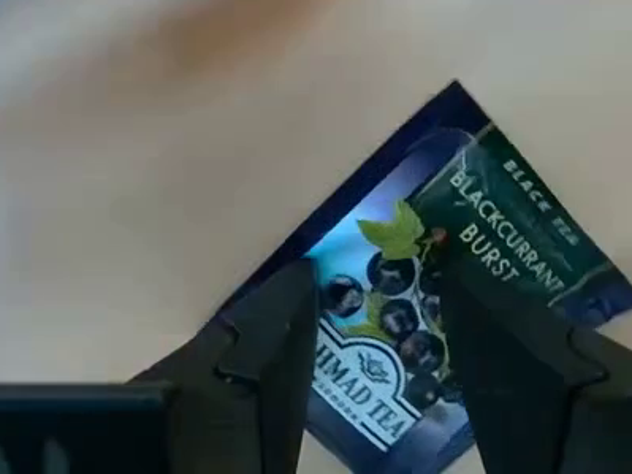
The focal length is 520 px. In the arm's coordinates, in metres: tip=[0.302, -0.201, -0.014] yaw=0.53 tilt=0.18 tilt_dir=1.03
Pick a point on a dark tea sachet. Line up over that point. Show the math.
Dark tea sachet: pixel (464, 284)
Spot straight below the gripper: (387, 283)
Error right in the picture ≈ 0.009 m
Error up in the picture ≈ 0.007 m
Picture right, in the arm's axes = (cos(yaw), sin(yaw)) = (cos(0.53), sin(0.53)) = (0.863, 0.506)
Picture up, in the arm's axes = (-sin(yaw), cos(yaw)) = (-0.506, 0.863)
Move = error right * picture right + error up * picture up = 0.009 * (0.863, 0.506) + 0.007 * (-0.506, 0.863) = (0.004, 0.011) m
Goal = tip + move = (0.302, -0.201) + (0.004, 0.011) = (0.306, -0.190) m
Distance to move = sqrt(0.004^2 + 0.011^2) = 0.012 m
Lined up before the move (within 0.02 m)? 0.012 < 0.02, so yes
